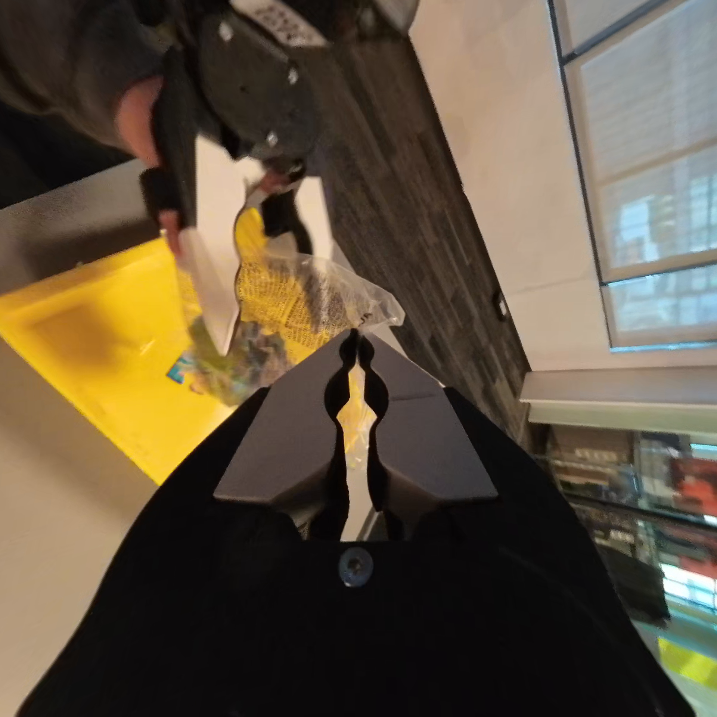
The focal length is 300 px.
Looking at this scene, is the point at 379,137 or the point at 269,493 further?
the point at 379,137

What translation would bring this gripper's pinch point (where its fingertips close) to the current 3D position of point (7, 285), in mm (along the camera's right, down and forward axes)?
(-292, -47, 98)

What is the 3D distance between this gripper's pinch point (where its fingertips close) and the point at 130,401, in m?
0.279

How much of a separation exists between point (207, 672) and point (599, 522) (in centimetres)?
475.3

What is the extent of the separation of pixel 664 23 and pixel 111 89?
2.607m

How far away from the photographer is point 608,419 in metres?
2.846

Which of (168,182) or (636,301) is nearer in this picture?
(168,182)

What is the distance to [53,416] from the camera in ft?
0.868

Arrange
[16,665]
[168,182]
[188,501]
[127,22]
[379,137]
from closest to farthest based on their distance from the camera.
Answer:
[188,501], [168,182], [127,22], [16,665], [379,137]

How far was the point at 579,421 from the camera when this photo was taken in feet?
9.864

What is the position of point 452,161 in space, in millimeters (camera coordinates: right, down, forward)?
(725, -1530, 2332)

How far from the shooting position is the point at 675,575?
11.793ft

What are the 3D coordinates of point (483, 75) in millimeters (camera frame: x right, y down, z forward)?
(771, -1745, 1858)

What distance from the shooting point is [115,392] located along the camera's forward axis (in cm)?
29.4

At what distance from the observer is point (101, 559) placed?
11.04 inches

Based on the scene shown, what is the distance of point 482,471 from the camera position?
0.229 ft

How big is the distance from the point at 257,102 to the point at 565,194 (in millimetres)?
2648

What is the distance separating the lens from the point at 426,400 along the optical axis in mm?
91

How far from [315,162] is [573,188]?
2.596 m

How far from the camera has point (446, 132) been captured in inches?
84.24

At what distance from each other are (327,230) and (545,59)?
244.5 centimetres

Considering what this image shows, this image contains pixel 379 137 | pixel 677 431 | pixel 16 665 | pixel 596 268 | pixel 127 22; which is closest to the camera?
pixel 127 22

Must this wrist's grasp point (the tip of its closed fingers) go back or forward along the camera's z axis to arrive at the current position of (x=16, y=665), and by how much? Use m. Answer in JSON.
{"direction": "forward", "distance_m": 0.088}

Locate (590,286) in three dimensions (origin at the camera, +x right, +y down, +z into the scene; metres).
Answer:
(1.884, -0.580, 2.441)

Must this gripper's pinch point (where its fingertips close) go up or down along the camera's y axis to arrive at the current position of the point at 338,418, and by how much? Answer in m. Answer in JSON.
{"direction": "down", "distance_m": 0.050}

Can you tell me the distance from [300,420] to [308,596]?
0.043m
